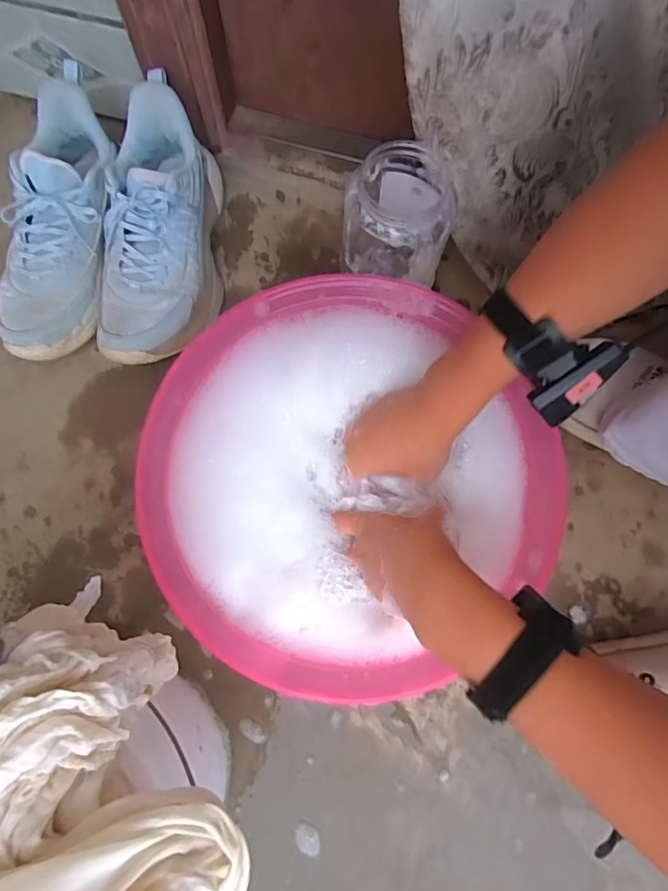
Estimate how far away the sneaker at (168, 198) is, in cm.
50.5
